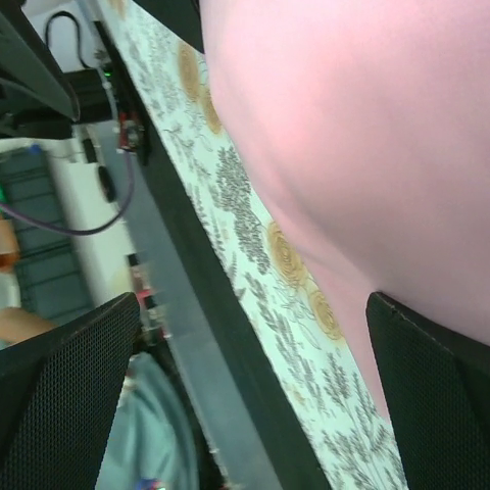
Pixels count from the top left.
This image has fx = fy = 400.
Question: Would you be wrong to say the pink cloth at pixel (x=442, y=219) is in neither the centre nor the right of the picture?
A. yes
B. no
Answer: A

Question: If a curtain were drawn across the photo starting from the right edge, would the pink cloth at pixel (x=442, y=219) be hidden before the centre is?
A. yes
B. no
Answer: A

